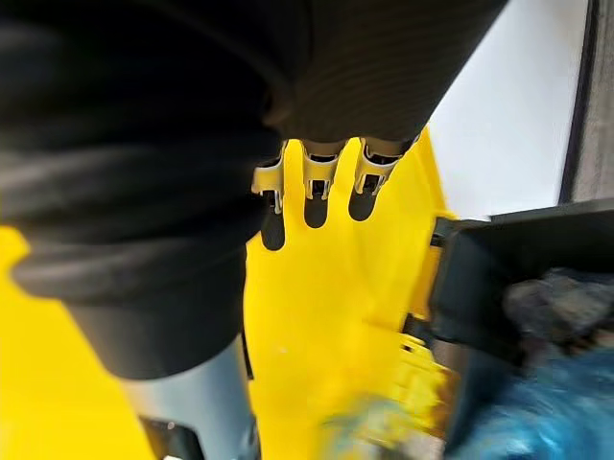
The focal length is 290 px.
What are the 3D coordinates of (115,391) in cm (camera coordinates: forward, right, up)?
(18.8, -11.9, -9.8)

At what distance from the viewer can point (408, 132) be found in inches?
3.21

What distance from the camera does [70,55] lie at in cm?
3.4

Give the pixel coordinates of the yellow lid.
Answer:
(327,316)

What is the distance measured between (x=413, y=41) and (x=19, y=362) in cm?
24.1

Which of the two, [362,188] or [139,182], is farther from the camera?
[362,188]

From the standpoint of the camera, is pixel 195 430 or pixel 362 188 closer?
pixel 195 430

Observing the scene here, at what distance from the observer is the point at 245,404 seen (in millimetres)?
74

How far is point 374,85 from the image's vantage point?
6.3cm

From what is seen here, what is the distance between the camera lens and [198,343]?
6.0cm

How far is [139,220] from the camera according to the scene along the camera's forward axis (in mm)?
46

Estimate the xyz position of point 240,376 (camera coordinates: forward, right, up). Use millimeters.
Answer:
(73, -15, -34)

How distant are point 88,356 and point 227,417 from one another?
169 millimetres

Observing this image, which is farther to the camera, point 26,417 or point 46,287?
point 26,417

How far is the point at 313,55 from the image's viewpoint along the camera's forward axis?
55 mm

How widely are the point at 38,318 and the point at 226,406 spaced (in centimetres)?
17.1

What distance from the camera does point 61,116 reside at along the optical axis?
0.04 metres

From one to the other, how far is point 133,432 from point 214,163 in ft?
0.72
